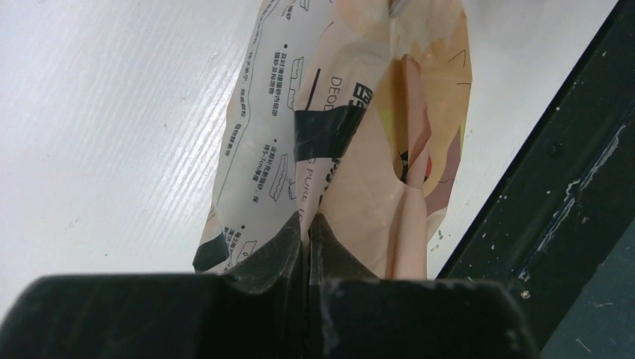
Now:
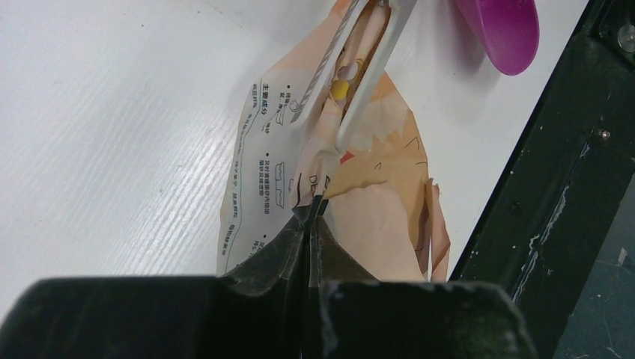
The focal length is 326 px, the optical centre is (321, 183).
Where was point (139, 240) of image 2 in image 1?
[148, 177]
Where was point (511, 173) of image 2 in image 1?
[557, 109]
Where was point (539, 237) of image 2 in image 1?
[579, 182]
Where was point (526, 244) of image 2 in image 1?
[563, 189]
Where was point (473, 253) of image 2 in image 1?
[501, 197]
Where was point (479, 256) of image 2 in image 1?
[508, 201]
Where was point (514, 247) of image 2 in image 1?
[549, 192]
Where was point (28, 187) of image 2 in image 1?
[30, 120]
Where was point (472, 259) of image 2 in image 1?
[499, 204]
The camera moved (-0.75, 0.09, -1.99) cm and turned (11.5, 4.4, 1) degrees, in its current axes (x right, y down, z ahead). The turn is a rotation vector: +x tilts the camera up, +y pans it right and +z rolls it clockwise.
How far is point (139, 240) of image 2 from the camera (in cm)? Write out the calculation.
Same point in image 1: (148, 177)
Lens distortion: small
Corrected for the turn = (148, 177) rotated by (-11.5, -4.4, -1) degrees = (111, 248)
Disparity in x = 111 - 139 = -28 px
Pixels from centre = 111 - 321 = -210 px
Depth = (focal length * move right - pixels from centre * move ahead) / disparity = (326 * (-0.75) - (-210) * (-1.99)) / (-28) = (-244.5 - 417.9) / (-28) = -662.4 / (-28) = 23.7 cm
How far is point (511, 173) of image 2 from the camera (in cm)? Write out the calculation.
Same point in image 1: (557, 109)
Lens distortion: small
Corrected for the turn = (557, 109) rotated by (-11.5, -4.4, -1) degrees = (515, 174)
Disparity in x = 515 - 511 = 4 px, too small to triangulate
Depth: about 31.4 cm
